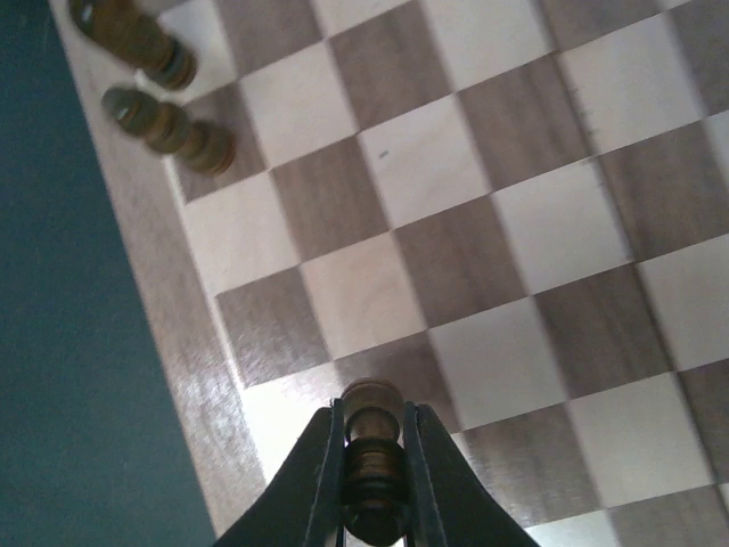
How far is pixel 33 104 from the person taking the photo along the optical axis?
0.18 metres

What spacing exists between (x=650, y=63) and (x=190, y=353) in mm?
157

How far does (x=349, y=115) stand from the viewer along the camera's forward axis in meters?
0.13

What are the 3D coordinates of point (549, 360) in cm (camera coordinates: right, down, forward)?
(5.2, 2.4, 12.2)

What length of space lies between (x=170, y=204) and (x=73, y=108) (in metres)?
0.08

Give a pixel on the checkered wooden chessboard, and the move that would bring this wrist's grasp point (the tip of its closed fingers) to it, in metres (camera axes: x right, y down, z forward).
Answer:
(478, 228), offset (0.031, -0.046, 0.030)

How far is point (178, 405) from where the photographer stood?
0.14 meters

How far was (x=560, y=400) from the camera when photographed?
12.2cm

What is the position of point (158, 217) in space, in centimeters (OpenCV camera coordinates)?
(-6.5, -1.9, 14.3)

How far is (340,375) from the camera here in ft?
0.44

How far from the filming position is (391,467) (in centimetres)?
8.1

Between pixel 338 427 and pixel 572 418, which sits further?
pixel 572 418

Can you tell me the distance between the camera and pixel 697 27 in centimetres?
11.6

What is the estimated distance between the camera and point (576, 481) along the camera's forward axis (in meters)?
0.12

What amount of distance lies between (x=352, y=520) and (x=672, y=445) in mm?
93

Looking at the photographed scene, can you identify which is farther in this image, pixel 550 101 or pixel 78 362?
pixel 78 362

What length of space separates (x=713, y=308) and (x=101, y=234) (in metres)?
0.20

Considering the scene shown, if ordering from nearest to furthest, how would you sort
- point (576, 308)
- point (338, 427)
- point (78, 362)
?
point (338, 427), point (576, 308), point (78, 362)
